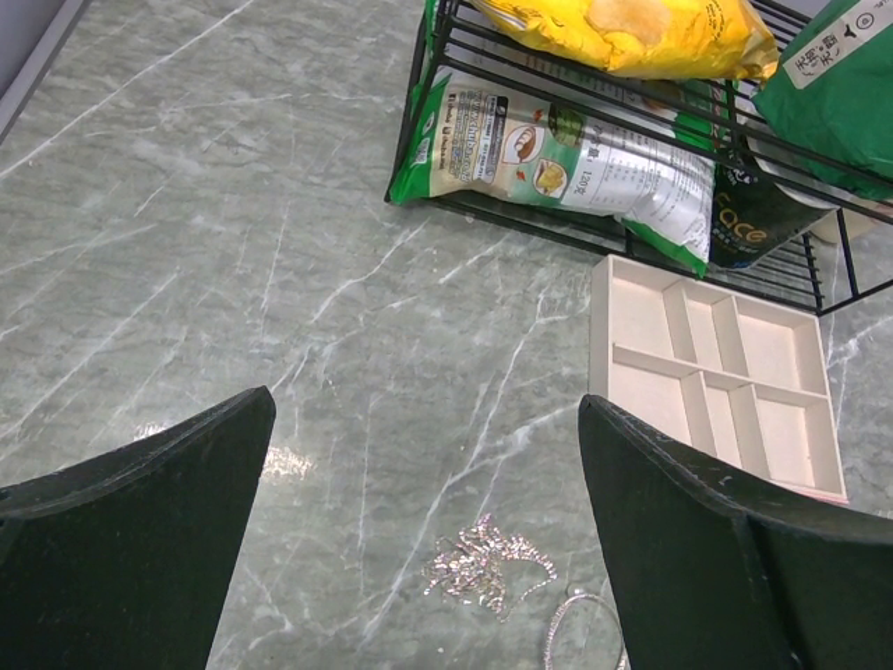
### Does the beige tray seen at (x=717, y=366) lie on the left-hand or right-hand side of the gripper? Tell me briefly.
Right, as far as I can tell.

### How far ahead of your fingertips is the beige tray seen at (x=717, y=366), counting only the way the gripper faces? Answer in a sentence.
It's 0.205 m.

